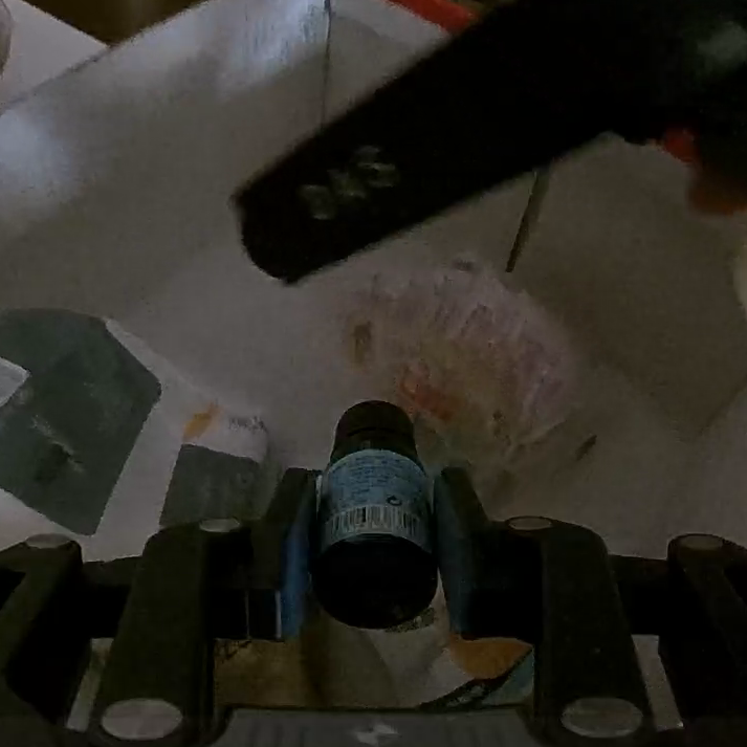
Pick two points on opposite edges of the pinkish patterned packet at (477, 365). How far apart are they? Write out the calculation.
True size ≈ 7.5 cm
Opposite edges: (381, 277), (551, 432)
Size in pixels = √((551 - 381)² + (432 - 277)²) = 230 px
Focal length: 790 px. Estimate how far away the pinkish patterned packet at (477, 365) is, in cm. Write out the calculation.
Depth = focal length × true size / size in pixels = 790 × 7.5 / 230 = 25.8 cm
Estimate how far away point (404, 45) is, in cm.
26.9
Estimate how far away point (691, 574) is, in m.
0.09
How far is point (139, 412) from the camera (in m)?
0.22
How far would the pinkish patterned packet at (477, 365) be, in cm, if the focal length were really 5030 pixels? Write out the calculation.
Depth = focal length × true size / size in pixels = 5030 × 7.5 / 230 = 164.0 cm
